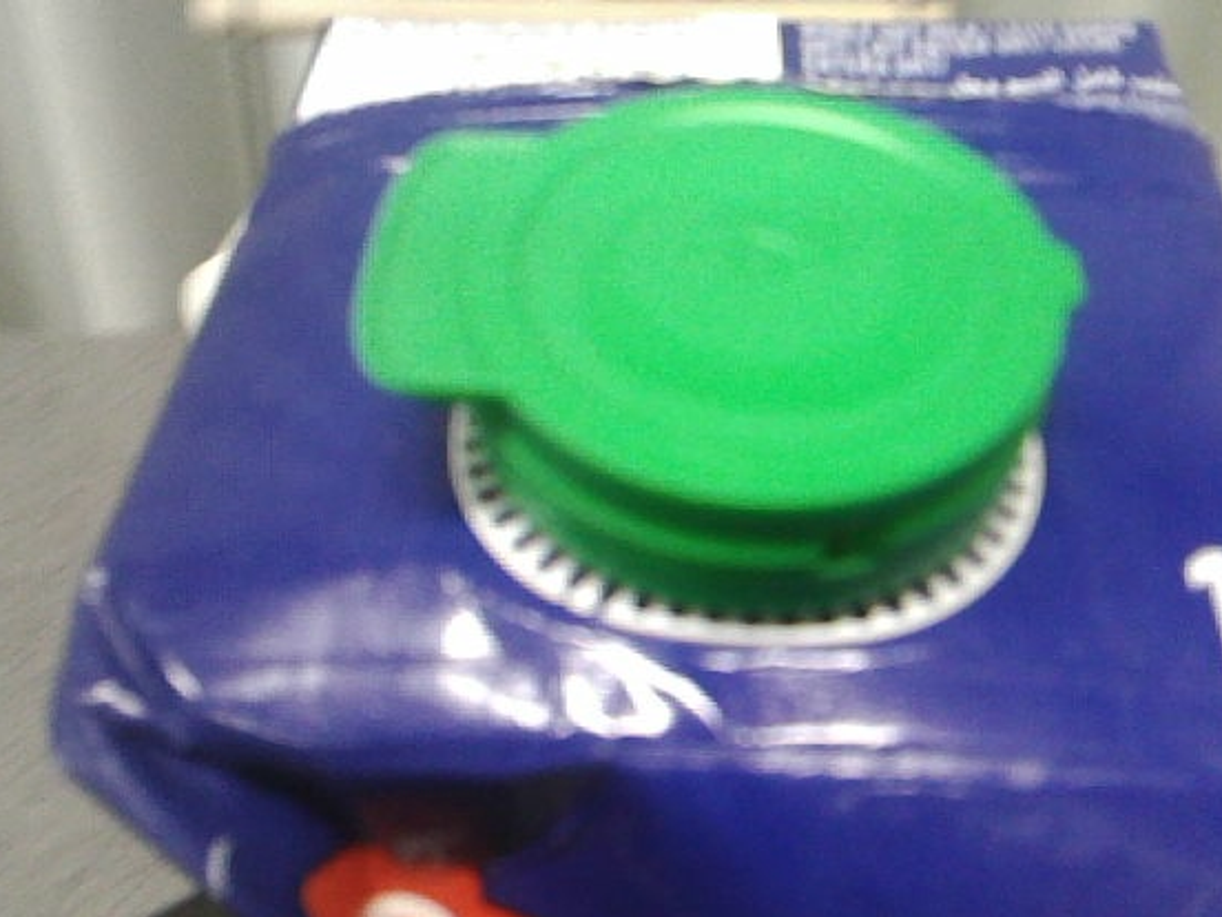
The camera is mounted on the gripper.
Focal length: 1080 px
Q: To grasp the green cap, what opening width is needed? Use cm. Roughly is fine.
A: Around 4 centimeters.
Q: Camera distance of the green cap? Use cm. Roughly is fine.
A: Around 6 centimeters.
